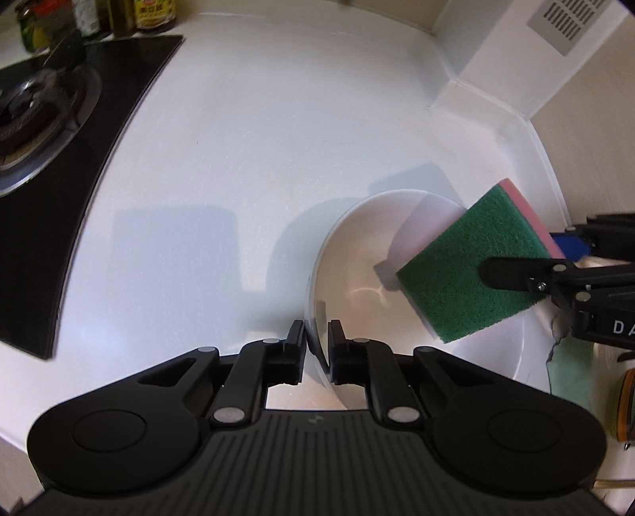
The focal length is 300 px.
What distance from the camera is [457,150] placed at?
281mm

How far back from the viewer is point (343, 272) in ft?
0.582

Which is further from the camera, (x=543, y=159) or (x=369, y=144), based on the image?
(x=543, y=159)

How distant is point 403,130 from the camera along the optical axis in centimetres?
26.6

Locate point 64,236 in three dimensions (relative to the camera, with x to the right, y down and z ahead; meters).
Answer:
(-0.178, -0.017, 0.150)

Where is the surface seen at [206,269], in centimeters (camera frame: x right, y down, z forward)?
(-7.1, 0.6, 17.8)

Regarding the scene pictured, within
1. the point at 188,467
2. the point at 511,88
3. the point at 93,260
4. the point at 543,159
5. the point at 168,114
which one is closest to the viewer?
the point at 188,467

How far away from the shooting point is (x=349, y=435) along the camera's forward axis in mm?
54

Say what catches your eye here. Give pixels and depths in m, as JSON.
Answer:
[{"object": "sponge", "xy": [472, 266], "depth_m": 0.150}, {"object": "white bowl", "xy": [357, 254], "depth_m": 0.178}]

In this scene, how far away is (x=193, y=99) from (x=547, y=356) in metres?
0.429

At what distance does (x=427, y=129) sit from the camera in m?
0.277

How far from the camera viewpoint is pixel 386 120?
0.264m

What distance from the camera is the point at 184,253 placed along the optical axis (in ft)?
0.581

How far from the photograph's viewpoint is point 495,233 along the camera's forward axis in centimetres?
13.5

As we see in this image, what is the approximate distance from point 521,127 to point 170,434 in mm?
431

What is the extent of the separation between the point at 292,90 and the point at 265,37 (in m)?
0.106

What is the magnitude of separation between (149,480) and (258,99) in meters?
0.271

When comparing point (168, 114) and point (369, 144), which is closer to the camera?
point (168, 114)
